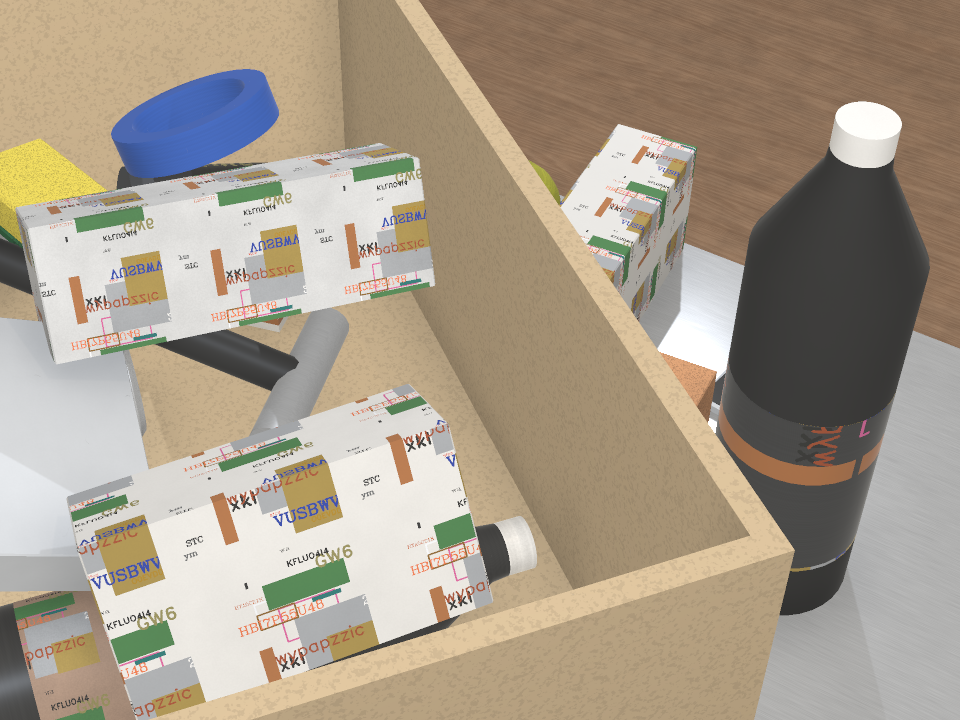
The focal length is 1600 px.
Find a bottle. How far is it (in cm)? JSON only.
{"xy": [824, 345], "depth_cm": 76.9}
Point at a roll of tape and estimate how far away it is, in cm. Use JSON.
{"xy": [198, 134], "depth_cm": 96.8}
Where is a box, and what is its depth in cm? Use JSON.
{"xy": [225, 249], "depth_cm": 81.7}
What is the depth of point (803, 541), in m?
0.87
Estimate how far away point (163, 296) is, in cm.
81.1
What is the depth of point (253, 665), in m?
0.73
